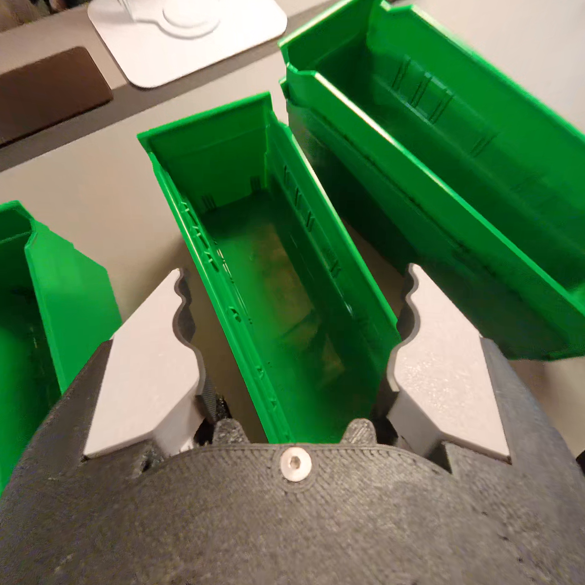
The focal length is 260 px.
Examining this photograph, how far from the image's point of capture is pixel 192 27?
0.33m

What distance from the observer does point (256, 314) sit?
26.2 cm

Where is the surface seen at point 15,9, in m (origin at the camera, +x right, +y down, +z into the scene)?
(-1.518, -1.558, 1.423)

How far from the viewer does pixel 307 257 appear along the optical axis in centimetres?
26.8

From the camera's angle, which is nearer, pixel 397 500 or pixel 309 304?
pixel 397 500

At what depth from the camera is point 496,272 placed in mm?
173

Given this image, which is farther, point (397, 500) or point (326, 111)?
point (326, 111)

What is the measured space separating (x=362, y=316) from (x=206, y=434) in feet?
0.52

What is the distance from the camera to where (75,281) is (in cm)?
20.2

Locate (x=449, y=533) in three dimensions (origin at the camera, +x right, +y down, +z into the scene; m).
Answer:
(0.026, 0.039, 0.042)

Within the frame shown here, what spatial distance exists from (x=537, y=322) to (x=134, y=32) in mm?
535

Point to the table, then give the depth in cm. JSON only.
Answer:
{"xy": [96, 196], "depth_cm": 28.4}

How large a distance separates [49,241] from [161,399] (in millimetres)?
199

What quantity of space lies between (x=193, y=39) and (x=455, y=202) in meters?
0.40

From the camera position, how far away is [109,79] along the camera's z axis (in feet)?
1.04

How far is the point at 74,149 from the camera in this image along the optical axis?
0.29 meters

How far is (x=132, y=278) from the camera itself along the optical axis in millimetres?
267

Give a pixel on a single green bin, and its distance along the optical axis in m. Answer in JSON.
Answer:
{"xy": [263, 249], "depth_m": 0.277}

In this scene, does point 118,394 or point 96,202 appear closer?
point 118,394
